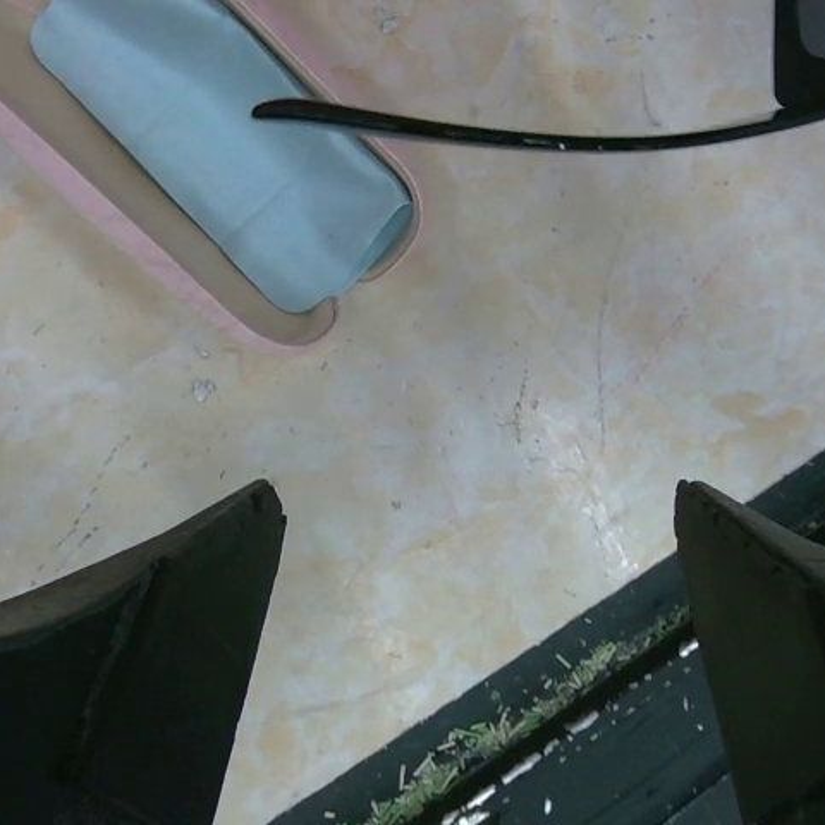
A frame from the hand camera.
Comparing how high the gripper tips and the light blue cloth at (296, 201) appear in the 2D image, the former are lower.
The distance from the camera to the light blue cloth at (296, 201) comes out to 25.4 cm.
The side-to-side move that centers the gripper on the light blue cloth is 7.0 cm to the left.
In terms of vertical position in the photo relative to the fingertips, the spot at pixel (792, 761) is further down.
